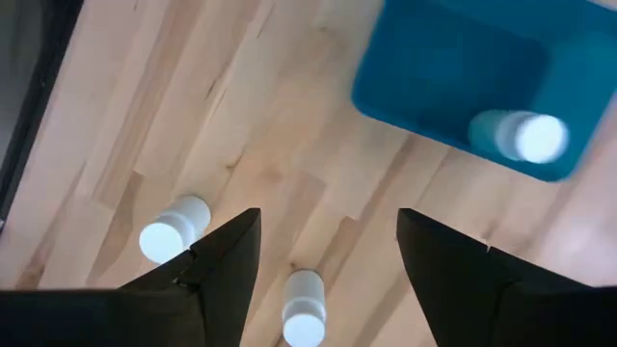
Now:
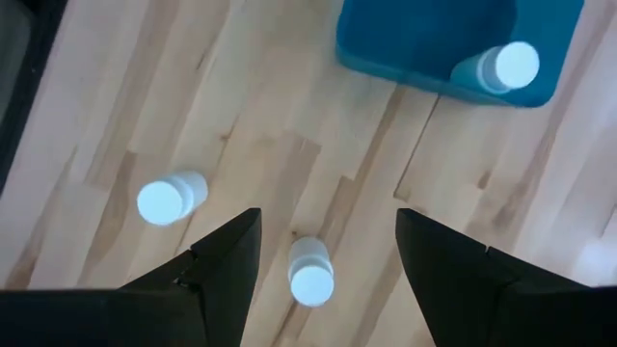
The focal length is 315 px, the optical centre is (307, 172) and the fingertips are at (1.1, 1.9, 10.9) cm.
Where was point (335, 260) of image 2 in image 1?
[330, 296]
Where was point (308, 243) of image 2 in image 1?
[305, 278]
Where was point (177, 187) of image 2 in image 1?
[177, 226]
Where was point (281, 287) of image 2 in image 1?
[273, 317]
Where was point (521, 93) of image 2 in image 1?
[539, 164]
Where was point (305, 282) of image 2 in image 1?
[296, 329]
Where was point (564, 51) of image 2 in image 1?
[589, 130]
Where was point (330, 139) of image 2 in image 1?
[336, 178]
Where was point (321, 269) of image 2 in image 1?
[314, 318]
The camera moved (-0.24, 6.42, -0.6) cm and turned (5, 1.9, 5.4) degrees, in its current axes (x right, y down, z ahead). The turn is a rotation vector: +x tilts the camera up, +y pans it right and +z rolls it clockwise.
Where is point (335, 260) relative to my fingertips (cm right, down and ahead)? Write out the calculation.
Same point in image 1: (330, 296)
Lens distortion: small
With the camera's turn undone = (330, 296) rotated by (-5, -1.9, -5.4) degrees = (334, 326)
Disparity in y = 326 - 260 = 66 px
Pixels from centre = 326 - 172 = 154 px
Depth = (focal length * move down - pixels from centre * move ahead) / disparity = (315 * 6.42 - 154 * (-0.6)) / 66 = (2022.3 - (-92.4)) / 66 = 2114.7 / 66 = 32.0 cm
Right of the camera = (x - centre x) * depth / focal length = (335 - 307) * 32.0 / 315 = 2.8 cm
Down from the camera = (y - centre y) * depth / focal length = (260 - 172) * 32.0 / 315 = 8.9 cm
Offset = (right, down, depth) - fingertips = (2.8, 8.9, 32.0) - (1.1, 1.9, 10.9) = (1.7, 7.0, 21.1) cm
If I closed now, would that point be between the fingertips? no
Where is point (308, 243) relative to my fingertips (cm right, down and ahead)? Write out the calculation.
Same point in image 1: (305, 278)
Lens distortion: small
With the camera's turn undone = (305, 278) rotated by (-5, -1.9, -5.4) degrees = (306, 310)
Disparity in y = 310 - 243 = 67 px
Pixels from centre = 310 - 172 = 138 px
Depth = (focal length * move down - pixels from centre * move ahead) / disparity = (315 * 6.42 - 138 * (-0.6)) / 67 = (2022.3 - (-82.8)) / 67 = 2105.1 / 67 = 31.4 cm
Right of the camera = (x - centre x) * depth / focal length = (308 - 307) * 31.4 / 315 = 0.1 cm
Down from the camera = (y - centre y) * depth / focal length = (243 - 172) * 31.4 / 315 = 7.1 cm
Offset = (right, down, depth) - fingertips = (0.1, 7.1, 31.4) - (1.1, 1.9, 10.9) = (-1.0, 5.2, 20.5) cm
If I closed now, would that point be between the fingertips? no
